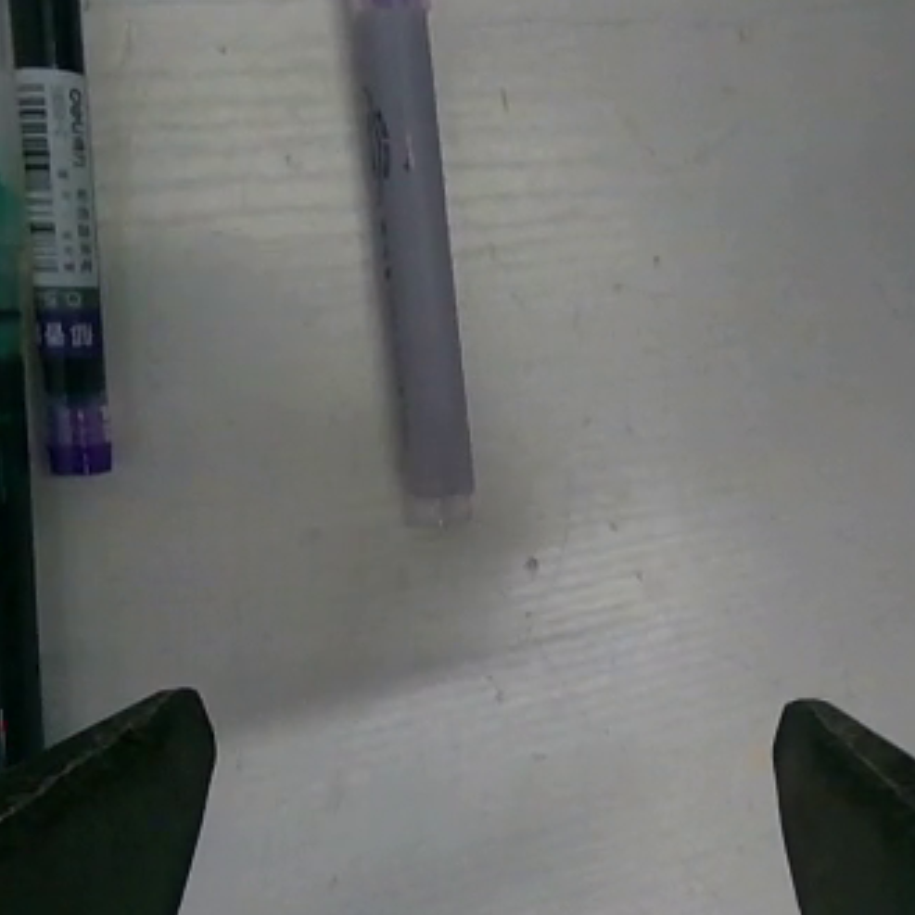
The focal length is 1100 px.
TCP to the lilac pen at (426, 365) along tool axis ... 2.4 in.
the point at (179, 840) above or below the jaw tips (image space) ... Below.
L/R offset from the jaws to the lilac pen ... Left 0.5 in.
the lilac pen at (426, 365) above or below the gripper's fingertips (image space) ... Above.
